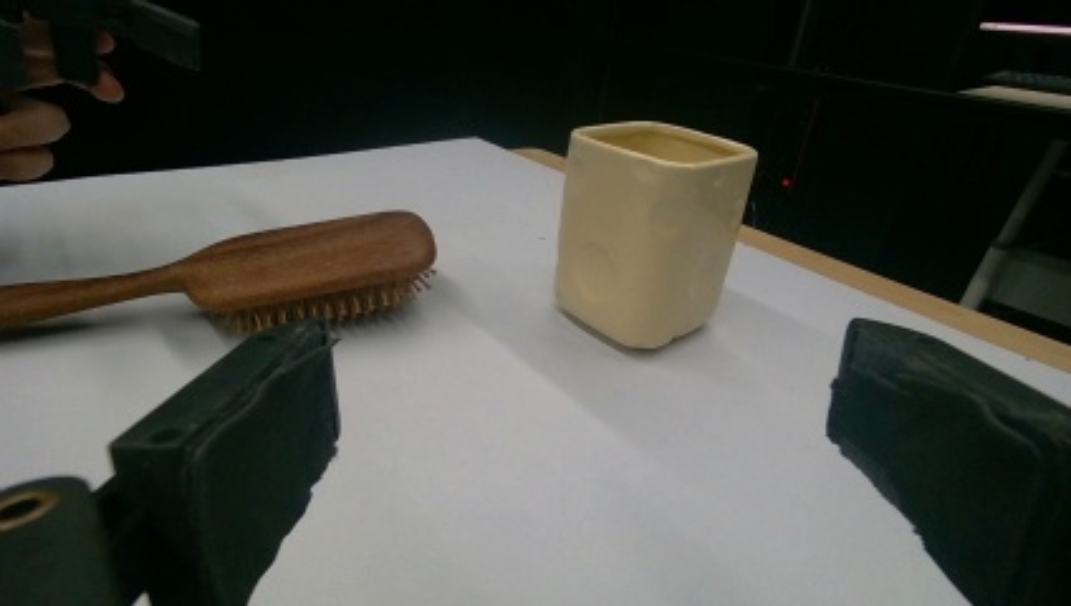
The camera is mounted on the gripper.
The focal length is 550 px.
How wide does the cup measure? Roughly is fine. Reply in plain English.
I'd put it at 10 centimeters.

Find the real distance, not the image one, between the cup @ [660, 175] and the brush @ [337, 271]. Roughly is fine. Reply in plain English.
About 17 centimeters, straight-line.

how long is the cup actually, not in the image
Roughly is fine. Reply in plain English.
It measures roughly 14 centimeters.

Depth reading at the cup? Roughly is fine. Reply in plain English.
I'd estimate 26 centimeters.

